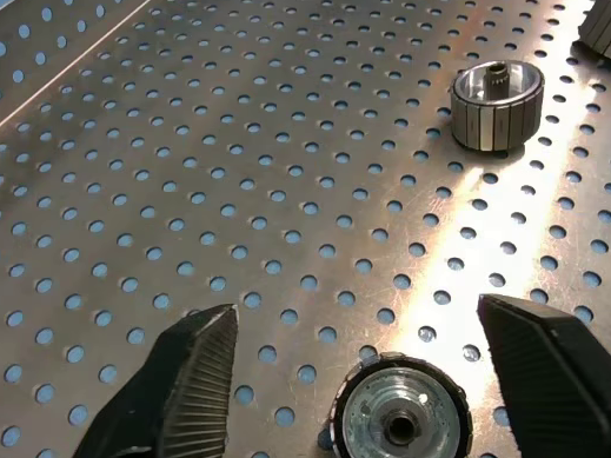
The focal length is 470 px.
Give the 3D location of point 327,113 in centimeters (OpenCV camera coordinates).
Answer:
(1.1, -5.6, 23.1)

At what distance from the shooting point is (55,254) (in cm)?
19.5

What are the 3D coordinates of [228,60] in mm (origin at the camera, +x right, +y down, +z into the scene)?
(-42, -92, 258)

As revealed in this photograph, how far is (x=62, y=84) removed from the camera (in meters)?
0.261

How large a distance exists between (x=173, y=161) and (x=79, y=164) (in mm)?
46

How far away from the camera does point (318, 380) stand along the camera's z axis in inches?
6.24

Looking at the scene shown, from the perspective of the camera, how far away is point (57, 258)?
0.194 meters

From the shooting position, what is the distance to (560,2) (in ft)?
0.887

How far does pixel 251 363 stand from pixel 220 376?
0.078 m

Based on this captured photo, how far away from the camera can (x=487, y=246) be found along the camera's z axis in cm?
18.4

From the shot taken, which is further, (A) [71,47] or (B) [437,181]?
(A) [71,47]

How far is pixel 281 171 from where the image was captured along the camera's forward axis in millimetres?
211

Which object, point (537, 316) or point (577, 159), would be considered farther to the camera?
point (577, 159)

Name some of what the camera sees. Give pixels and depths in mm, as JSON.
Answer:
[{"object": "roller", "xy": [400, 429], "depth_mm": 132}]

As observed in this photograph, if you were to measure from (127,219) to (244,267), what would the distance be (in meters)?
0.059

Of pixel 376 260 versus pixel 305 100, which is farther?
pixel 305 100

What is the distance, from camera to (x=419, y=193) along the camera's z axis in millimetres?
200

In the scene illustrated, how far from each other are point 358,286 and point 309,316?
0.88 inches
